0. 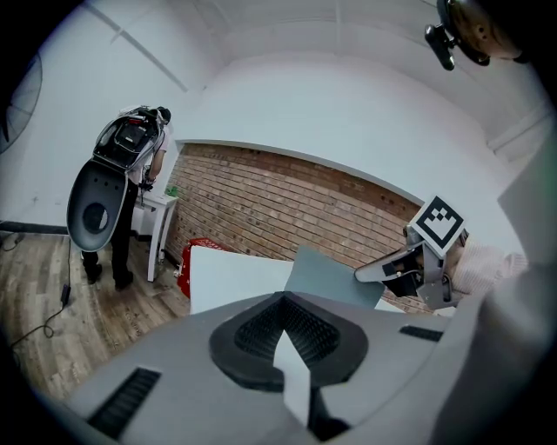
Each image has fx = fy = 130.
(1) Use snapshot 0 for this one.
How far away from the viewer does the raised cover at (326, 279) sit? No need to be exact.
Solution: 22 cm from the camera.
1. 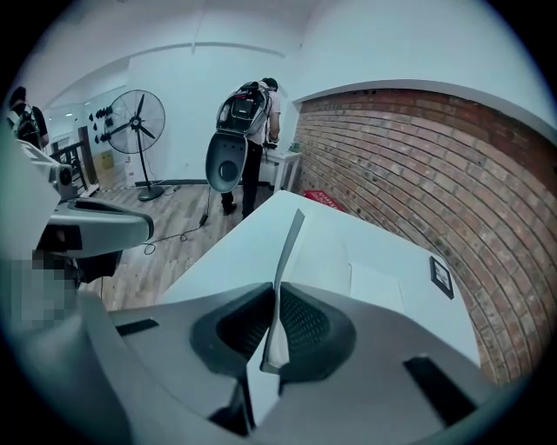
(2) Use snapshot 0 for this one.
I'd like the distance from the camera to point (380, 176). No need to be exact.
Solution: It's about 71 cm away.
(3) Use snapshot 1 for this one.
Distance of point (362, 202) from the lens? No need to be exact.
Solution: About 80 cm.
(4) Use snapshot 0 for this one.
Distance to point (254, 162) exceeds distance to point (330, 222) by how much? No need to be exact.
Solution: Point (254, 162) is 19 cm farther back.
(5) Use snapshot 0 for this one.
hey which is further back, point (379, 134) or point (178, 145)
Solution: Point (178, 145) is farther.
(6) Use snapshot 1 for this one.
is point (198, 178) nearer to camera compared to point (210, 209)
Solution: no
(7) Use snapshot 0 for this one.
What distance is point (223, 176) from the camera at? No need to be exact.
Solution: 117 cm, roughly.
